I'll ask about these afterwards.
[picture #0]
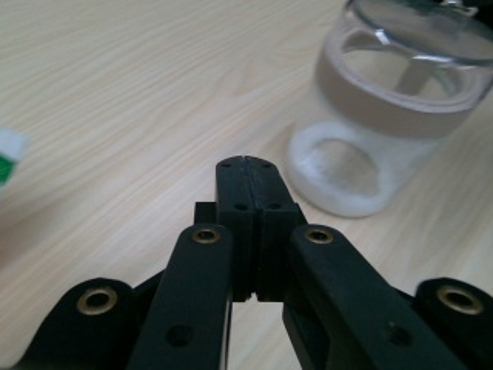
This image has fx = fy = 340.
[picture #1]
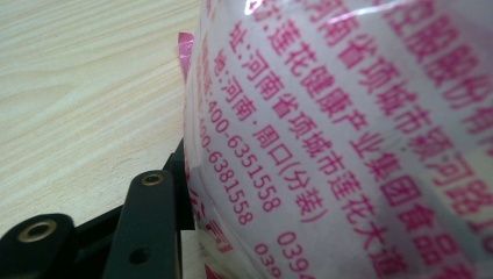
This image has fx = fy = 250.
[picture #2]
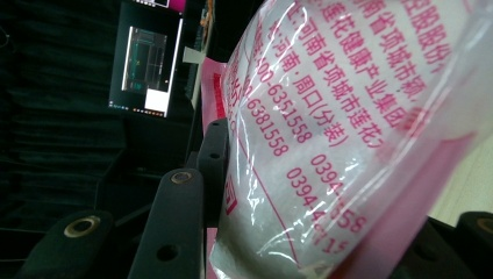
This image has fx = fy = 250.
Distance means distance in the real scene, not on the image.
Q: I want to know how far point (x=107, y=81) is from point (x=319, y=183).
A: 222.6 centimeters
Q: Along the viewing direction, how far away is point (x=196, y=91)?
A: 132.9 centimeters
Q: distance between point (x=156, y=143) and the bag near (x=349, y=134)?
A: 195.6 centimeters
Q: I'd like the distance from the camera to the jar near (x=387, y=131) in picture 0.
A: 16.2 centimeters
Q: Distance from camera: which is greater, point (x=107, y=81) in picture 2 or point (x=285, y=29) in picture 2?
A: Point (x=107, y=81) in picture 2
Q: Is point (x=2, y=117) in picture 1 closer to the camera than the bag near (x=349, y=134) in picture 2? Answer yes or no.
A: No
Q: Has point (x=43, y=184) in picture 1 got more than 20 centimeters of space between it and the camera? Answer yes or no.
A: No
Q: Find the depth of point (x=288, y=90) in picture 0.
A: 29.6 centimeters
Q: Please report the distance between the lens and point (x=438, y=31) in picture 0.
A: 16.9 centimeters
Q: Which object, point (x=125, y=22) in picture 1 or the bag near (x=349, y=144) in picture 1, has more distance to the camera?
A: Point (x=125, y=22) in picture 1
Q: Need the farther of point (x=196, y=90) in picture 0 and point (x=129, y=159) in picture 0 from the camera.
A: Point (x=196, y=90) in picture 0
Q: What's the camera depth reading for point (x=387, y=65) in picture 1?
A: 4.3 centimeters
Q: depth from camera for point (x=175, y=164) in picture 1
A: 8.8 centimeters
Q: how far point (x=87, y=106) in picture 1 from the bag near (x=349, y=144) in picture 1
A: 13.3 centimeters
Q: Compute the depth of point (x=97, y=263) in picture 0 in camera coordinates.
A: 18.2 centimeters
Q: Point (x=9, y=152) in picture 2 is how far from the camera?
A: 204.1 centimeters
